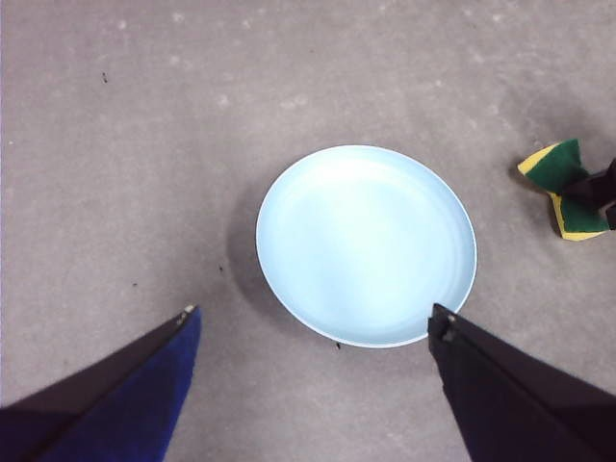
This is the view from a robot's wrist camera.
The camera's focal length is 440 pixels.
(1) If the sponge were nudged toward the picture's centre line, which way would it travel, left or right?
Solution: Left.
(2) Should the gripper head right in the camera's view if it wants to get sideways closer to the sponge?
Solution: Yes.
